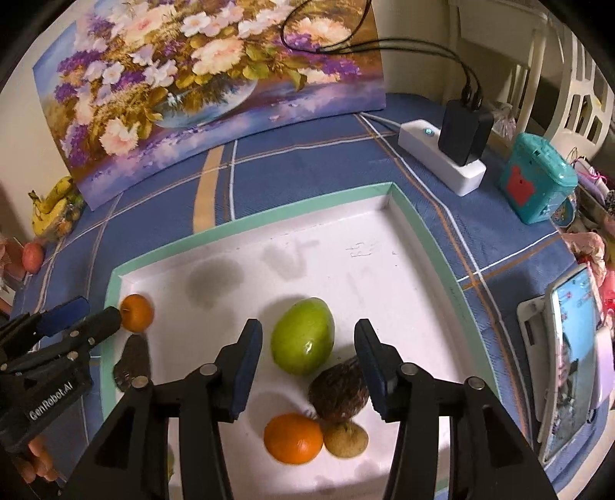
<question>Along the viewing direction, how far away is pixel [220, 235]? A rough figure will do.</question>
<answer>19 cm.</answer>
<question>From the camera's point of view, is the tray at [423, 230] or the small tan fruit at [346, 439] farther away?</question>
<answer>The tray.</answer>
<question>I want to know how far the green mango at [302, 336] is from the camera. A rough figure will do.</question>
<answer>13 cm.</answer>
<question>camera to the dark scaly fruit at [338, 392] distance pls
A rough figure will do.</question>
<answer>11 cm.</answer>
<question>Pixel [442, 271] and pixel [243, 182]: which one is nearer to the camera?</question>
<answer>Pixel [442, 271].</answer>
